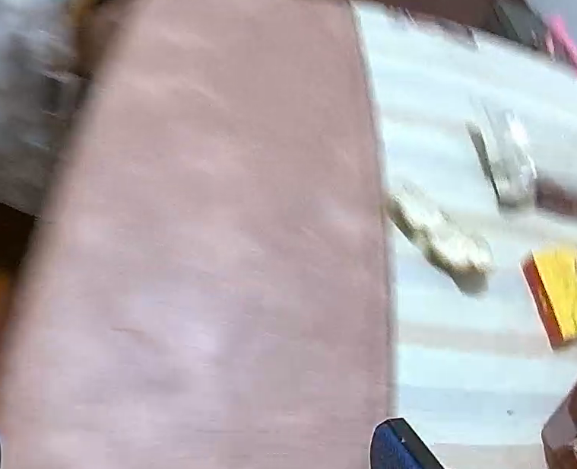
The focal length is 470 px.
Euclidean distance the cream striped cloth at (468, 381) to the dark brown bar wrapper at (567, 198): 187 mm.
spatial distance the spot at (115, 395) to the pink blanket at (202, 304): 64 mm.
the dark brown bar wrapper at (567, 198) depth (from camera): 326 mm.
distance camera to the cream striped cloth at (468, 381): 237 mm.
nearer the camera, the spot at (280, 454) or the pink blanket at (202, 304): The spot at (280, 454).
